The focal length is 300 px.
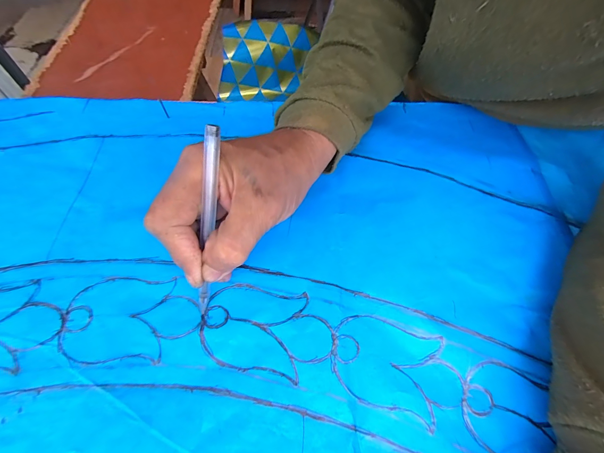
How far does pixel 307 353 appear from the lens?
20.8 centimetres

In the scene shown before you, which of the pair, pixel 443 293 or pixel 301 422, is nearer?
pixel 301 422

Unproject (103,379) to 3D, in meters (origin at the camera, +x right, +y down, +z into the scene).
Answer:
(-0.130, 0.100, 0.196)

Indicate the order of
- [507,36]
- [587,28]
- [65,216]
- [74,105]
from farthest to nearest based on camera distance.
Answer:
[74,105] → [65,216] → [507,36] → [587,28]

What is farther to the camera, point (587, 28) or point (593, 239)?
point (593, 239)

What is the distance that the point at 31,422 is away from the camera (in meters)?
0.185

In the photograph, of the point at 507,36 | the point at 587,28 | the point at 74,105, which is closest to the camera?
the point at 587,28

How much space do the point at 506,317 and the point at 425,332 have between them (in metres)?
0.066

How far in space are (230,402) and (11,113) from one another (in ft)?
1.152

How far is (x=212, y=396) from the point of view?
0.195 m

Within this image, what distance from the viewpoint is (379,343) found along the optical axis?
214mm

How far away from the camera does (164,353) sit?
8.11 inches

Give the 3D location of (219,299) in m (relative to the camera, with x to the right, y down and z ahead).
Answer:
(-0.062, 0.055, 0.225)

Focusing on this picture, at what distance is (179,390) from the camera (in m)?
0.196

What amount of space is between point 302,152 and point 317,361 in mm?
146

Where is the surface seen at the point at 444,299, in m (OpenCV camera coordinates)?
(0.108, 0.055, 0.228)

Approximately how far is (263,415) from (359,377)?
0.067 m

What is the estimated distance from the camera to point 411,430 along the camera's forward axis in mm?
190

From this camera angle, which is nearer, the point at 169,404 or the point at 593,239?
the point at 169,404

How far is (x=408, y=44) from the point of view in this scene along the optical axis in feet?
0.914

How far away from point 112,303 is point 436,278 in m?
0.246

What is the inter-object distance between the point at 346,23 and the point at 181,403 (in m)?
0.317

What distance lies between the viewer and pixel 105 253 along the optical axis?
0.238 m
